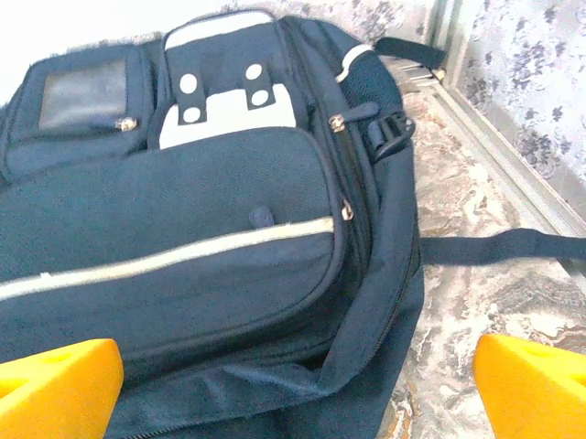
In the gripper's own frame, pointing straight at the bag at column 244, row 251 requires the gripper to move down.
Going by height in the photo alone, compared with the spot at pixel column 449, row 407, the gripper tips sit higher.
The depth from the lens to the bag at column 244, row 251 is 8 inches.
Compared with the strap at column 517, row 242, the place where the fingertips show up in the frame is lower.
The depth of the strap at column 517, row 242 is 10 inches.
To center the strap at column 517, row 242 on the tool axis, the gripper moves 6 inches to the right and 2 inches down.
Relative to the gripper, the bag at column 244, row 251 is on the left.
